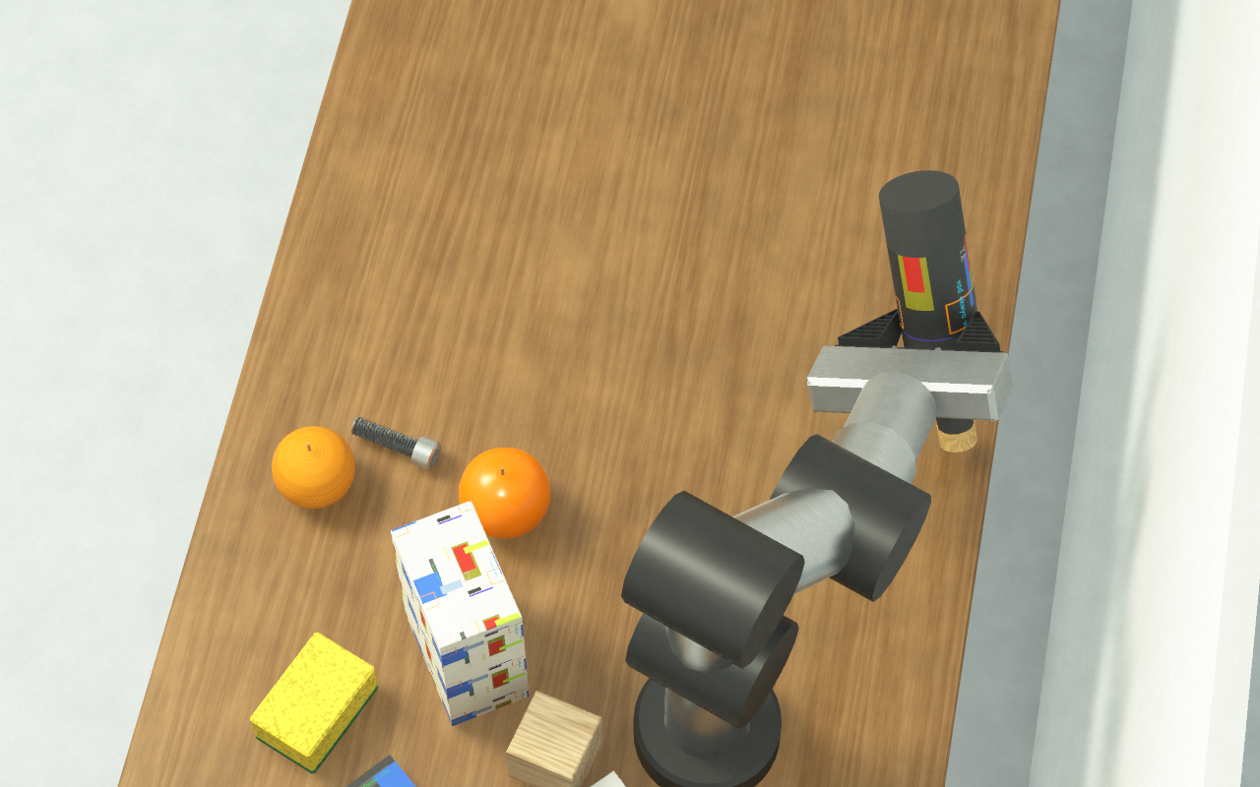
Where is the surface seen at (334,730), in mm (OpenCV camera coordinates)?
(-222, 253, 2061)

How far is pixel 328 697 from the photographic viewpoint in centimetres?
206.0

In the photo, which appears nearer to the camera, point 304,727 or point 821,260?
point 304,727

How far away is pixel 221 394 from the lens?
299.3 centimetres

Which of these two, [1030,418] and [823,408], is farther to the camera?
[1030,418]

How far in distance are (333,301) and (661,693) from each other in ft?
1.48

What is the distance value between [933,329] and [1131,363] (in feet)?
1.30

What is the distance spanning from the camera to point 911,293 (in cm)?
207.4

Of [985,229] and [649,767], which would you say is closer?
[649,767]

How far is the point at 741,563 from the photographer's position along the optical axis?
5.860 ft

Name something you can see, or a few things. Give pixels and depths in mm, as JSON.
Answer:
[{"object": "box", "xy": [462, 612], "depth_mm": 1970}, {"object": "block", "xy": [554, 744], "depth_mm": 2028}]

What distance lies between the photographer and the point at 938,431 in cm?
216.6

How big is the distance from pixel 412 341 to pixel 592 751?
396 mm

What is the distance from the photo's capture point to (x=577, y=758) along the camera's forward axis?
79.61 inches

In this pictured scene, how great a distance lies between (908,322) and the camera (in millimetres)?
2094

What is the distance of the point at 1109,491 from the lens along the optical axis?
2.42 meters

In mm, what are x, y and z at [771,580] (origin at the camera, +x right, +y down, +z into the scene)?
(91, 121, 1780)

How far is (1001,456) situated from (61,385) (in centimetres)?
102.3
